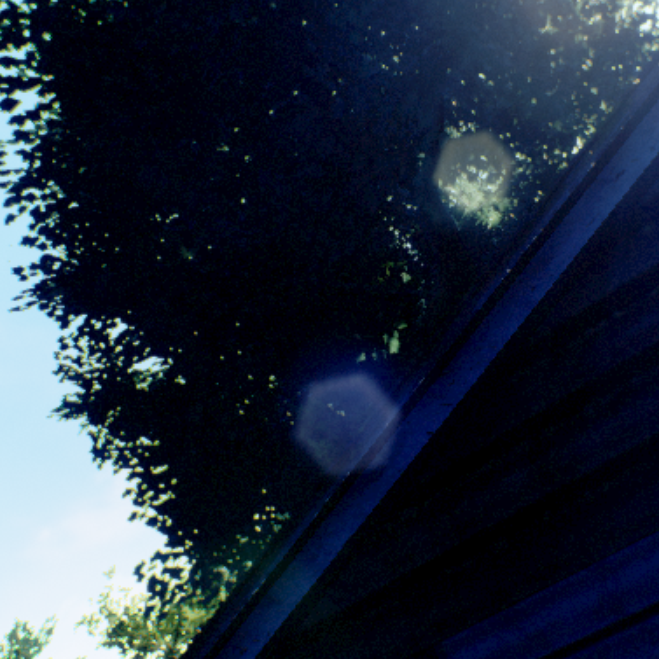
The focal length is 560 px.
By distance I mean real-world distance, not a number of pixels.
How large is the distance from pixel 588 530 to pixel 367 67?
10.8m

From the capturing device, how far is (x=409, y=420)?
2.15 metres

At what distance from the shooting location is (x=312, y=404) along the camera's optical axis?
18388 mm

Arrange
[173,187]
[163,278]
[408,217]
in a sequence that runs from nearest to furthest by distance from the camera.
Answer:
[173,187], [163,278], [408,217]

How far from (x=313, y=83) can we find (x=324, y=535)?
41.1 feet

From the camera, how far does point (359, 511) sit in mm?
2203

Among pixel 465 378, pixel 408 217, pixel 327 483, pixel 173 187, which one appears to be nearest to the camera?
pixel 465 378

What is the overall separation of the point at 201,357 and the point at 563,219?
17.5m

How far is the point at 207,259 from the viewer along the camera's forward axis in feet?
57.1

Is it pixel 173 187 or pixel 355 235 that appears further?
pixel 173 187

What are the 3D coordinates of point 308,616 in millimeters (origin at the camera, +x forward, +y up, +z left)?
(2837, -1343, 73)

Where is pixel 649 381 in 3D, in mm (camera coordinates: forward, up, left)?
(2124, -214, -1300)

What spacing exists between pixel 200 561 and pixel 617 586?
71.7 feet

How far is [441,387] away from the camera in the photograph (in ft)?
6.91

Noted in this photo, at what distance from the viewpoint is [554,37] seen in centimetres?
1251

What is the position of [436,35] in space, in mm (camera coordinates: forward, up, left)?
(14116, 7906, -2855)

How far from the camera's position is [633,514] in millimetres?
2075

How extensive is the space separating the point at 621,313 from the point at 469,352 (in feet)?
2.47

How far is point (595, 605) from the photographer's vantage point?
2.10 meters

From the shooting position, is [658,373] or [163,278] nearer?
[658,373]

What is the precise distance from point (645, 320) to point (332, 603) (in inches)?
75.9

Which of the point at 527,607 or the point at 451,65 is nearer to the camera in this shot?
the point at 527,607

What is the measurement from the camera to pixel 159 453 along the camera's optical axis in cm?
1910
